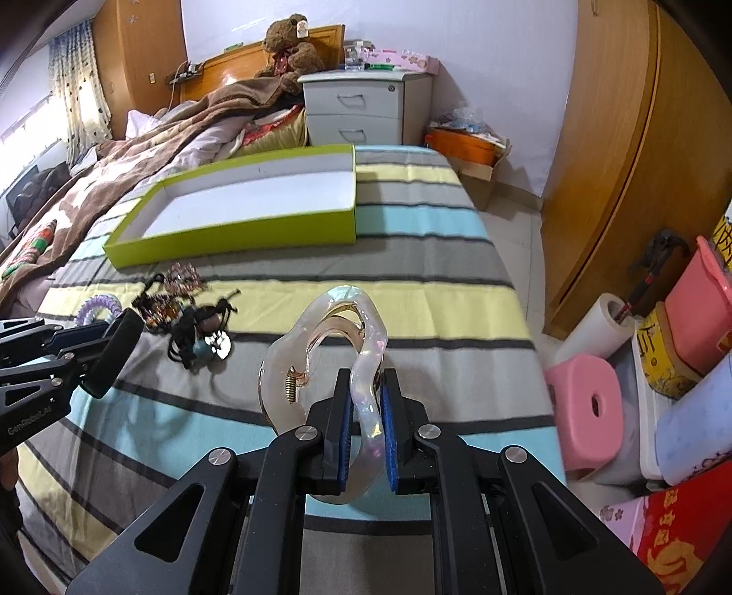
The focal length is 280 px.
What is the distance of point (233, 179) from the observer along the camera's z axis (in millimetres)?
306

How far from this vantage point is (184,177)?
0.294 meters

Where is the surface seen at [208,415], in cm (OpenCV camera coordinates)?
(-9.0, 6.3, 13.6)

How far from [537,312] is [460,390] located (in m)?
0.822

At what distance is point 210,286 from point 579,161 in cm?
96.0

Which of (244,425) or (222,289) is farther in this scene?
(222,289)

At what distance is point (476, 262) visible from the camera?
206 millimetres

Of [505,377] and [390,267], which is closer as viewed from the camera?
[505,377]

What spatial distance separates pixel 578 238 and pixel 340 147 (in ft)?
2.075

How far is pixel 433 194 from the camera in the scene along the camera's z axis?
273 millimetres

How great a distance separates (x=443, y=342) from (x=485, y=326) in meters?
0.032

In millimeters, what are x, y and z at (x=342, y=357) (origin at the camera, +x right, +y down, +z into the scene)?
(-12, 29, 160)

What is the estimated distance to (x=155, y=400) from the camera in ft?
0.457

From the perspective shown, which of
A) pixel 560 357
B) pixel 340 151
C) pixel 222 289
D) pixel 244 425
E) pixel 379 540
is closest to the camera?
pixel 379 540

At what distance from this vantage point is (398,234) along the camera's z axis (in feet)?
0.751

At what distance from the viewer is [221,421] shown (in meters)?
0.135

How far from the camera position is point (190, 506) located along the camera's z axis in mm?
47
